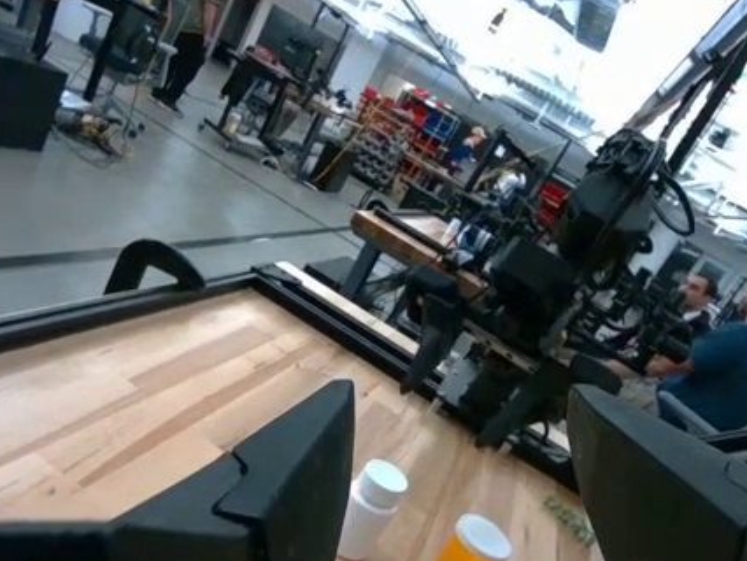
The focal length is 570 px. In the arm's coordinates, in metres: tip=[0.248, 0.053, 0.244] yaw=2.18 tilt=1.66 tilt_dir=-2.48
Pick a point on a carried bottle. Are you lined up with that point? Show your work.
Carried bottle: at (381, 484)
Going straight down, the gripper lands: below the picture
Offset right in the picture: about 0.052 m
Offset up in the picture: about 0.279 m
Picture right, in the arm's axes = (cos(yaw), sin(yaw)) = (cos(2.18), sin(2.18)) = (-0.572, 0.820)
Picture up, in the arm's axes = (-sin(yaw), cos(yaw)) = (-0.820, -0.572)
Move = offset right * picture right + offset up * picture up = 0.052 * (-0.572, 0.820) + 0.279 * (-0.820, -0.572) = (-0.259, -0.117) m
New position = tip + move = (0.248, 0.053) + (-0.259, -0.117) = (-0.011, -0.064) m
Distance to move = sqrt((-0.259)^2 + (-0.117)^2) = 0.284 m
Lined up (within 0.02 m)? 0.284 >= 0.02, so no
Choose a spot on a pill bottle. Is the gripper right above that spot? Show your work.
Pill bottle: at (477, 547)
Going straight down, the gripper lands: below the picture
Offset right in the picture: about 0.135 m
Offset up in the picture: about 0.262 m
Picture right, in the arm's axes = (cos(yaw), sin(yaw)) = (cos(2.18), sin(2.18)) = (-0.572, 0.820)
Picture up, in the arm's axes = (-sin(yaw), cos(yaw)) = (-0.820, -0.572)
Move = offset right * picture right + offset up * picture up = 0.135 * (-0.572, 0.820) + 0.262 * (-0.820, -0.572) = (-0.292, -0.039) m
New position = tip + move = (0.248, 0.053) + (-0.292, -0.039) = (-0.044, 0.014) m
Distance to move = sqrt((-0.292)^2 + (-0.039)^2) = 0.295 m
Lined up (within 0.02 m)? 0.295 >= 0.02, so no
